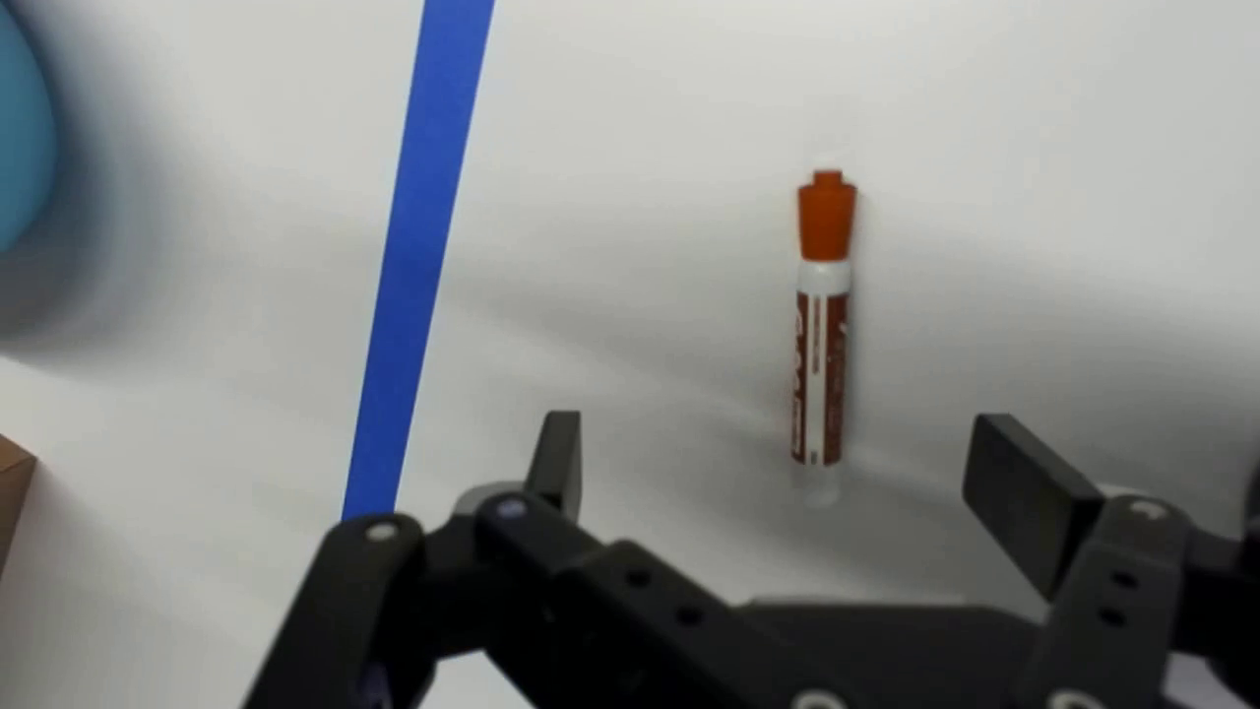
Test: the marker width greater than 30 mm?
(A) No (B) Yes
A
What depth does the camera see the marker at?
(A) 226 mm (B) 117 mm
A
